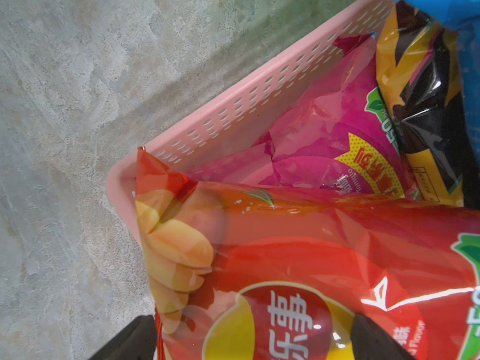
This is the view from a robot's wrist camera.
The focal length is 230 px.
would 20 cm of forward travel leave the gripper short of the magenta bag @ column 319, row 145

No.

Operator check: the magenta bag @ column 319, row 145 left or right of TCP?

Right.

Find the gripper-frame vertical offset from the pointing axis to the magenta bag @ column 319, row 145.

Up 4.3 cm.

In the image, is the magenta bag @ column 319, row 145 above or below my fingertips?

Above.

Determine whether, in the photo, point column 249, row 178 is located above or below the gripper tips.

Above.

